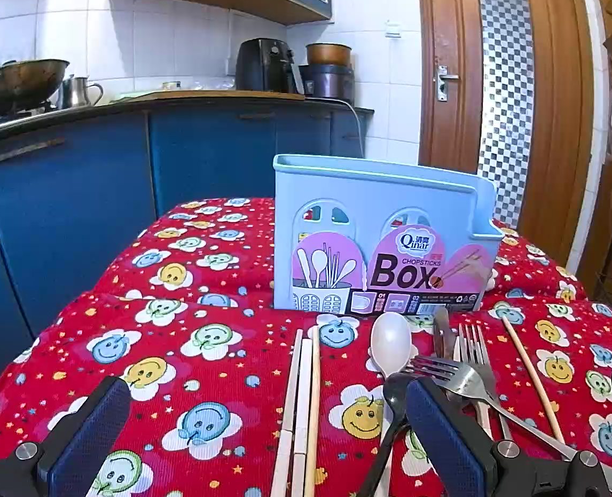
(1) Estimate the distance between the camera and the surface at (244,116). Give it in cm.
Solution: 89.4 centimetres.
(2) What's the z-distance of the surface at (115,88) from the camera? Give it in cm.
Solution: 95.7 centimetres.
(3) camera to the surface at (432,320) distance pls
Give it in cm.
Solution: 24.2 centimetres.
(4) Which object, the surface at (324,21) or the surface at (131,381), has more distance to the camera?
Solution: The surface at (324,21).
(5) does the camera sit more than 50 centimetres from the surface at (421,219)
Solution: No.
